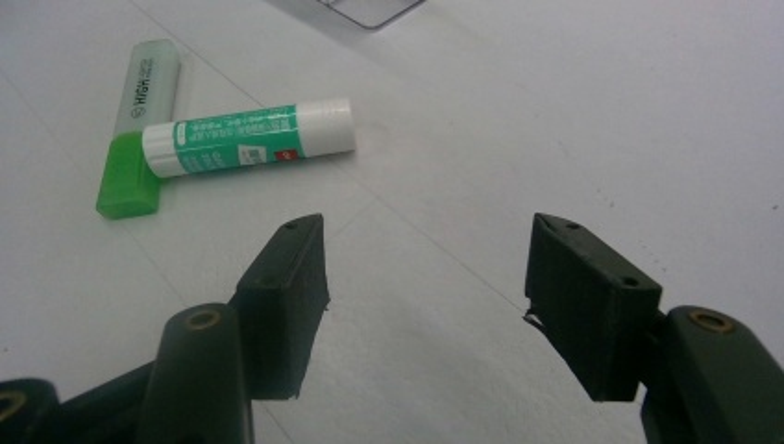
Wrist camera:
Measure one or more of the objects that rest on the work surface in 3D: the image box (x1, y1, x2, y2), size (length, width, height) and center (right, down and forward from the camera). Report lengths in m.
1. green white glue stick: [142, 100, 355, 178]; [0.094, 0.020, 0.026]; [-0.065, -0.036, 0.192] m

